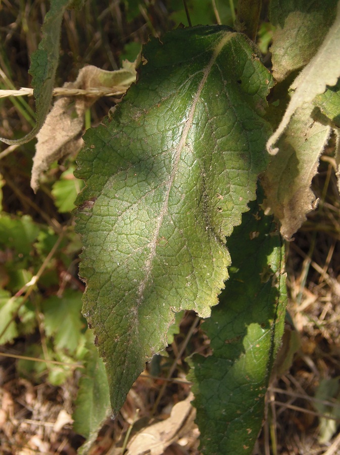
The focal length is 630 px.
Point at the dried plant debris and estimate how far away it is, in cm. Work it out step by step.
Location: (74, 115)
Edges: (31, 185), (125, 60)
Size in pixels = √((125 - 31)² + (185 - 60)²) = 156 px
Real size ≈ 6.3 cm
Distance = focal length × real size / size in pixels = 630 × 6.3 / 156 = 25.4 cm
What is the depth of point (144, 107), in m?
0.21
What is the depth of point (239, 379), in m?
0.24
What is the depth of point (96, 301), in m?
0.20
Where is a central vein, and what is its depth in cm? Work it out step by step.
Location: (175, 168)
Edges: (137, 304), (226, 35)
Size in pixels = √((226 - 137)² + (304 - 35)²) = 283 px
Real size ≈ 9.2 cm
Distance = focal length × real size / size in pixels = 630 × 9.2 / 283 = 20.5 cm
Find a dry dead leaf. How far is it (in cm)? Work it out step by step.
Location: (295, 171)
Edges: (282, 234), (309, 105)
Size in pixels = √((309 - 282)² + (234 - 105)²) = 132 px
Real size ≈ 4.6 cm
Distance = focal length × real size / size in pixels = 630 × 4.6 / 132 = 22.0 cm
